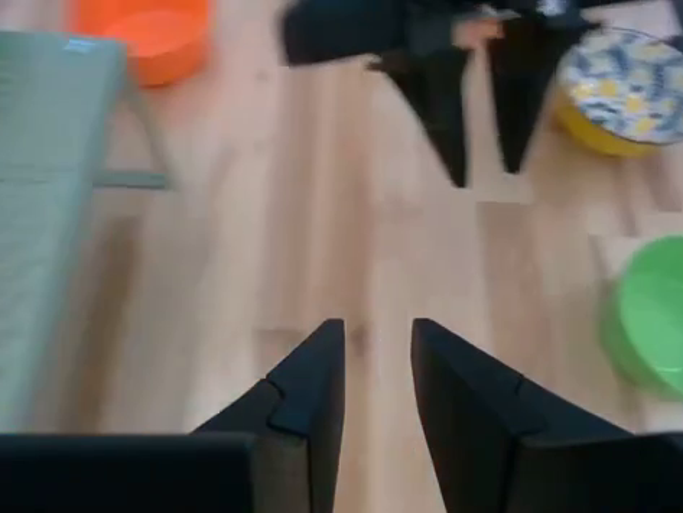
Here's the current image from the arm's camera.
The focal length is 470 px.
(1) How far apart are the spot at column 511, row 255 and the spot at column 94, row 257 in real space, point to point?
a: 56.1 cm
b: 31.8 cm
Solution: b
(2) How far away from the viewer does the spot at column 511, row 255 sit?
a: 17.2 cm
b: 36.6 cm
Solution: b
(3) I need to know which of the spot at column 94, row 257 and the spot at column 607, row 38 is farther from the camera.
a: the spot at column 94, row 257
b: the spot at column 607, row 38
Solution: b
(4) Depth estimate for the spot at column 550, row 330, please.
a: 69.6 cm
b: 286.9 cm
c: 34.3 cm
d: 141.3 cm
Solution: c
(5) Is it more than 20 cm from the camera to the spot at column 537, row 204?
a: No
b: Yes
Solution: b
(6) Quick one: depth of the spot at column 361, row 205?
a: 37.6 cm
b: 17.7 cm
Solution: a
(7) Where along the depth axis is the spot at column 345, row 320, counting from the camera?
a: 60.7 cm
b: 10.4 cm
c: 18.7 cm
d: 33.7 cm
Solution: d
